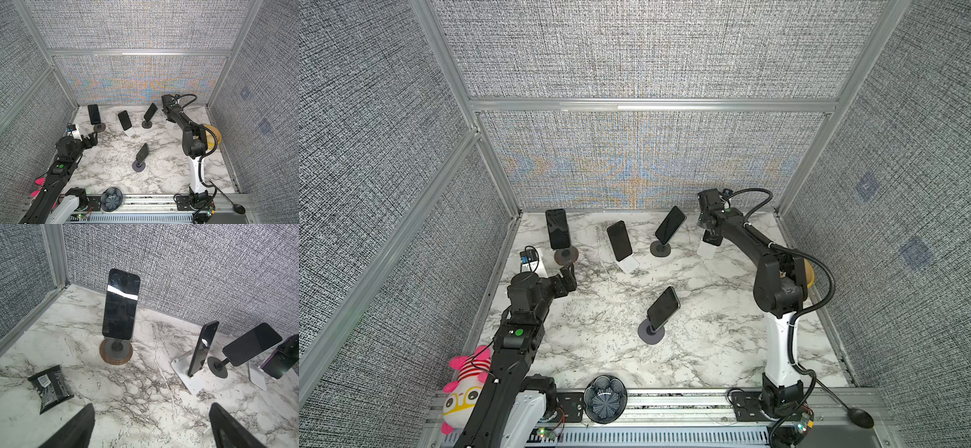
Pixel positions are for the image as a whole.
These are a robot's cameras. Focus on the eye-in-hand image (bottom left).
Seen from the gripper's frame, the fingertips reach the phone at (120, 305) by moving 7.0 cm left, 2.2 cm up and 23.6 cm forward.
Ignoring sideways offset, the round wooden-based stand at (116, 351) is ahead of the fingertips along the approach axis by 23.9 cm.
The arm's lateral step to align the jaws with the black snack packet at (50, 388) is 19.3 cm left.
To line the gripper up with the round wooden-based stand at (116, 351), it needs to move 9.5 cm left.
